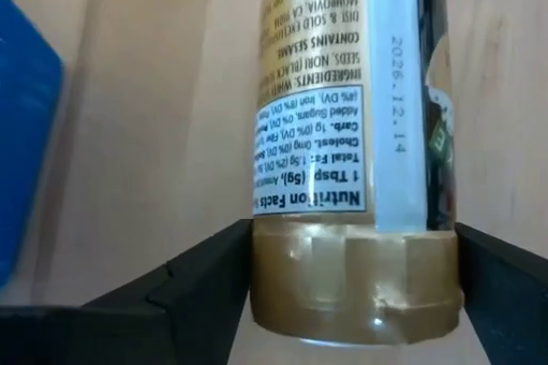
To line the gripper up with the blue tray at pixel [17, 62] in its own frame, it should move 10.9cm to the left and 5.2cm up.
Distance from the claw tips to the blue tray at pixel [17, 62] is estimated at 12.3cm.
